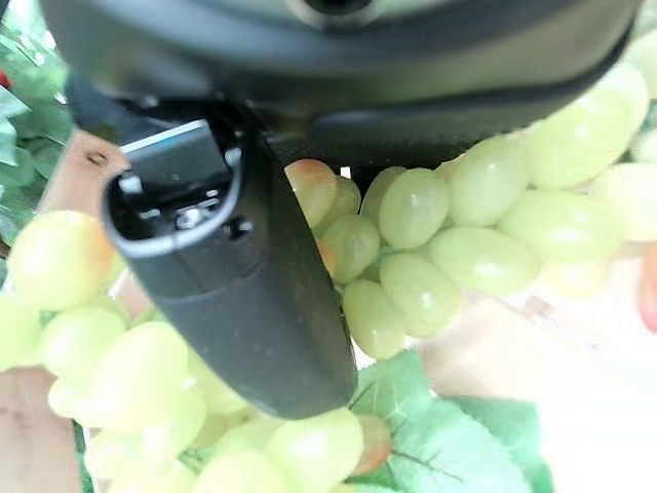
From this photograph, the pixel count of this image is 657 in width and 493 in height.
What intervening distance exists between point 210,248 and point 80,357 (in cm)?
5.6

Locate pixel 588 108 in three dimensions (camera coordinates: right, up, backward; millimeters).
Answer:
(68, 36, -82)

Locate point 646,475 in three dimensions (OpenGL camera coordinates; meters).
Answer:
(0.112, -0.079, -0.106)

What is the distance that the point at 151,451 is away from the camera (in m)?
0.08

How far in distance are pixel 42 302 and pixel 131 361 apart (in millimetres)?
24

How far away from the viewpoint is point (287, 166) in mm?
85

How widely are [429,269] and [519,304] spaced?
8.4 cm

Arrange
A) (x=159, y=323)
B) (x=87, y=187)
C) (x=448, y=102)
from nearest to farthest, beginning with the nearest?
(x=448, y=102) < (x=159, y=323) < (x=87, y=187)

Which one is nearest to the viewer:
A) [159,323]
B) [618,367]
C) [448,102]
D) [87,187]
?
[448,102]

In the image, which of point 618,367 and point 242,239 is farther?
point 618,367

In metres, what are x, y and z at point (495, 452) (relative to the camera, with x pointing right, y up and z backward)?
(0.062, -0.074, -0.115)

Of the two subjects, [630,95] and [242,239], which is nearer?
[242,239]

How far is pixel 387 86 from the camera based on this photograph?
0.05 meters

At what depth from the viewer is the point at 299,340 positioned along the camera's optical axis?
0.211ft

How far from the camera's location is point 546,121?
84 mm

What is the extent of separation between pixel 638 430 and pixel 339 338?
12.3 cm

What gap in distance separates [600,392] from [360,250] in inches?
4.50

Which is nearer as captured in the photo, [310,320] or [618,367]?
[310,320]

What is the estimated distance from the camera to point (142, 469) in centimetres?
8.6

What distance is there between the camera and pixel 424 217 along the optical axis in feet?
0.28

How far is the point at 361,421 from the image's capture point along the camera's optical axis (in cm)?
11.2

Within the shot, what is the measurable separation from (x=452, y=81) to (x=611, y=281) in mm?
113

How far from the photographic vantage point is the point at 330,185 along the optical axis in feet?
0.28
